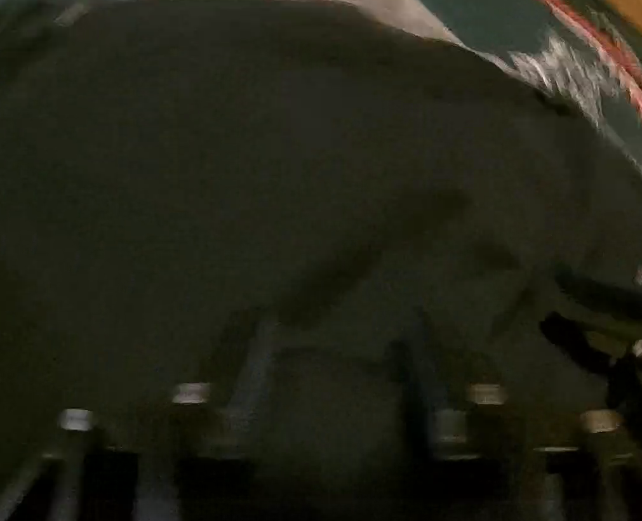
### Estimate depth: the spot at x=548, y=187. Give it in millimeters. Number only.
185

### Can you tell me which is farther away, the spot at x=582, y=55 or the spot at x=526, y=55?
spot at x=582, y=55

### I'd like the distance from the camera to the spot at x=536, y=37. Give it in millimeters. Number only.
363

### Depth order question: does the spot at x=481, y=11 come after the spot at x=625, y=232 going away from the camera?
Yes

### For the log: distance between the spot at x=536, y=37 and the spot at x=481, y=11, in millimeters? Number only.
83

